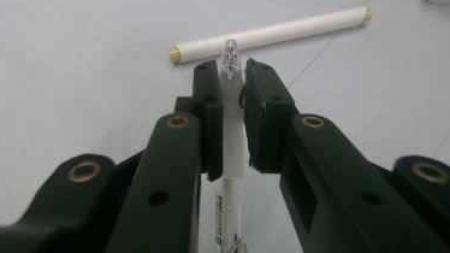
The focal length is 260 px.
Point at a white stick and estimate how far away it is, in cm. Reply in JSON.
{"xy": [271, 35], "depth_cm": 18.4}
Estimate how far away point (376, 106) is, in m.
0.170
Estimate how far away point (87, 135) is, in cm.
17.4
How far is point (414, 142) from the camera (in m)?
0.160
